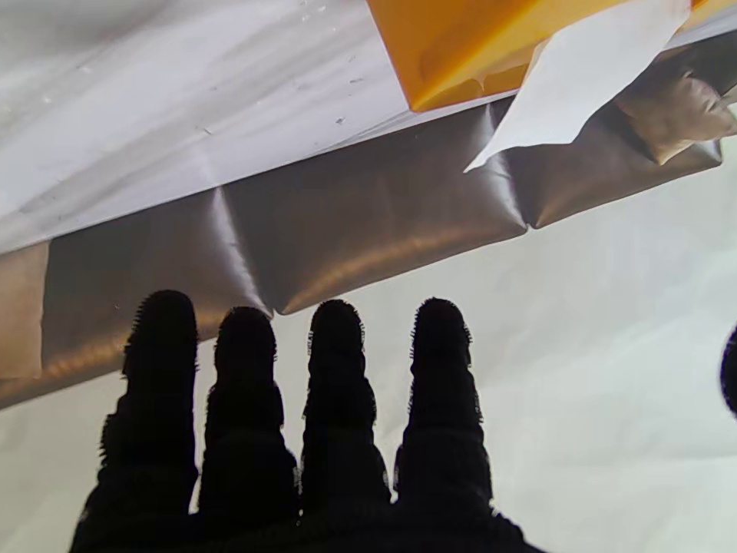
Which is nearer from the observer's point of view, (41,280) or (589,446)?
(41,280)

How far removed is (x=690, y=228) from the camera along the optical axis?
71.6 centimetres

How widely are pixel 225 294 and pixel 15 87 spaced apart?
33.8cm

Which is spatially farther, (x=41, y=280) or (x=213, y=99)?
(x=41, y=280)

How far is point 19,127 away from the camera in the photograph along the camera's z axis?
0.211m

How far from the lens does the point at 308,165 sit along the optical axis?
1.773 feet

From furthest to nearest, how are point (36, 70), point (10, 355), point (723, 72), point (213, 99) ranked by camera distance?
point (723, 72) → point (10, 355) → point (213, 99) → point (36, 70)

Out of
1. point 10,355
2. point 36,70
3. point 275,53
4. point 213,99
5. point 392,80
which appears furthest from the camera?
point 10,355

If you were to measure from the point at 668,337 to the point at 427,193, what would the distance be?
0.436m

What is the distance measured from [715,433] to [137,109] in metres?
0.873

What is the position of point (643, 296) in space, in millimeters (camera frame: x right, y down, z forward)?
(411, 30, 675)

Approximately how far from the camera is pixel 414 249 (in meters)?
0.573

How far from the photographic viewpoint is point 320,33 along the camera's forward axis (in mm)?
236

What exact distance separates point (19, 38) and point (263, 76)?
0.133 meters

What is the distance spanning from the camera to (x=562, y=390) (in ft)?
2.035

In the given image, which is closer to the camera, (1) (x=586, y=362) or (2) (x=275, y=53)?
(2) (x=275, y=53)

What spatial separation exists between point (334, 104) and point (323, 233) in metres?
0.203

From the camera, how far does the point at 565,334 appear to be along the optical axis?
63.0cm

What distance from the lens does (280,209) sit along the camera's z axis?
525 mm

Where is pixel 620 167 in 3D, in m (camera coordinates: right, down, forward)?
(0.385, -0.168, 0.688)

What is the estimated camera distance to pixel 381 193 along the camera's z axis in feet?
1.852

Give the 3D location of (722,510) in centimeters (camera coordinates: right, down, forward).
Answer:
(53.5, 35.6, 68.3)

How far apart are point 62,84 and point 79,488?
1.479ft
